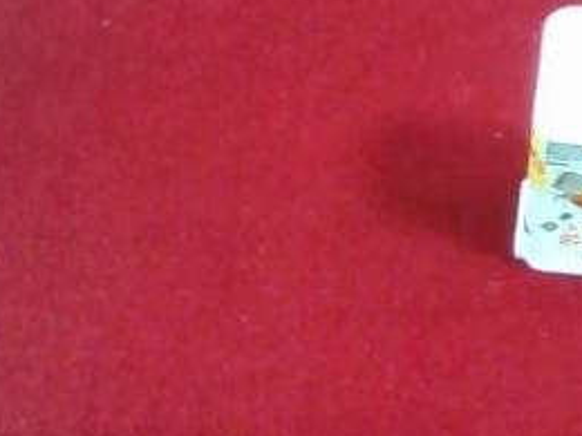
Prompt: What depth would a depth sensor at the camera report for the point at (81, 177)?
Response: 44.9 centimeters

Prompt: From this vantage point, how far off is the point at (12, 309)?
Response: 42.3 centimeters

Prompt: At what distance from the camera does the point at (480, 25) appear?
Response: 47.3 centimeters

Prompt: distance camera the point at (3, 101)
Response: 47.0 centimeters

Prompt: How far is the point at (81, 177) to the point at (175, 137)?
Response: 3.3 centimeters

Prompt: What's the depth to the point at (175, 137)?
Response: 45.6 centimeters

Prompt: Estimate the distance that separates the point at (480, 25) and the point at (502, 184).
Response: 6.9 centimeters

